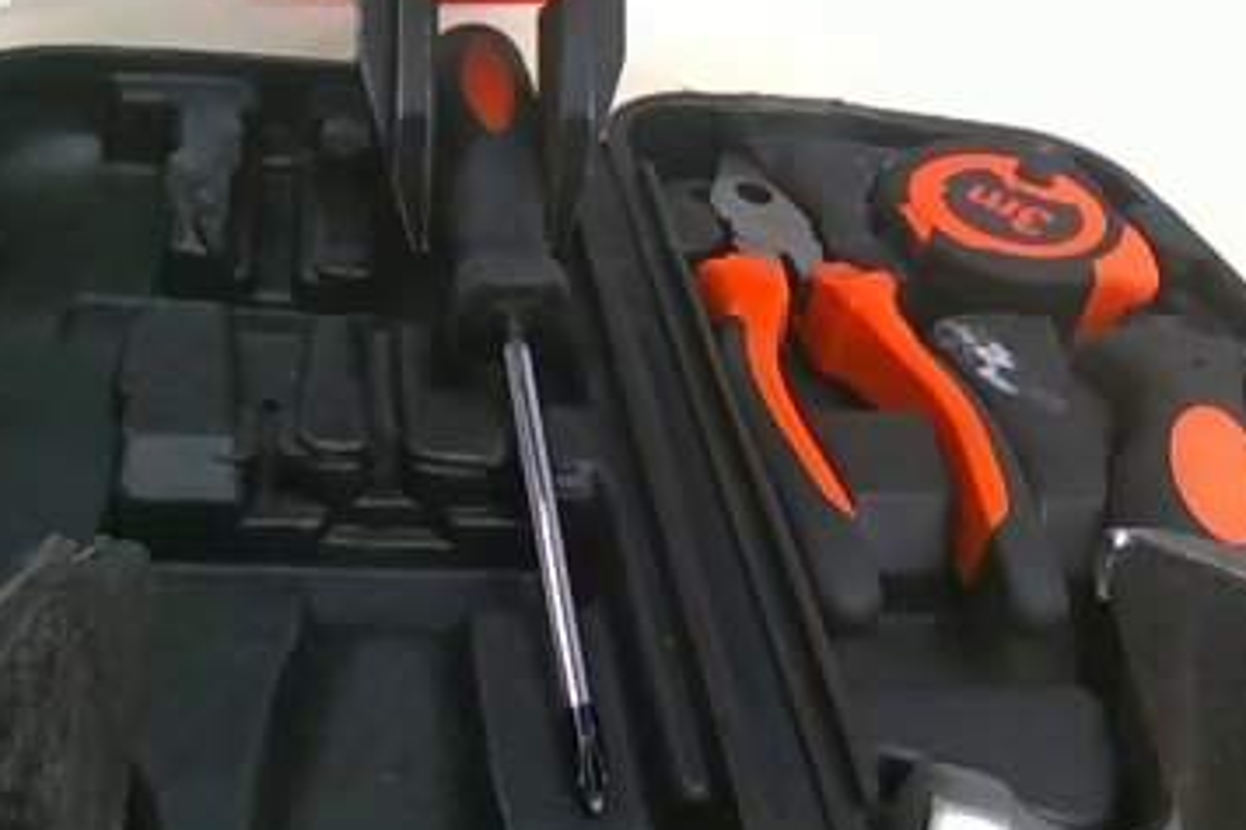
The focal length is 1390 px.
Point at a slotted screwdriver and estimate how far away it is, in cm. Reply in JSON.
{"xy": [509, 288], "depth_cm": 25.3}
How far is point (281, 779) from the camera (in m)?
0.195
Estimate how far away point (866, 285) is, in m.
0.288
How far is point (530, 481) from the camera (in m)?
0.231
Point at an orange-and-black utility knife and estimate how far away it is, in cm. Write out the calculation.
Pixel: (999, 218)
Edges: (876, 214), (1153, 253)
Size in pixels = sqrt((1153 - 876)**2 + (253 - 214)**2) = 280 px
Real size ~ 6.2 cm
Distance = focal length * real size / size in pixels = 1390 * 6.2 / 280 = 30.8 cm
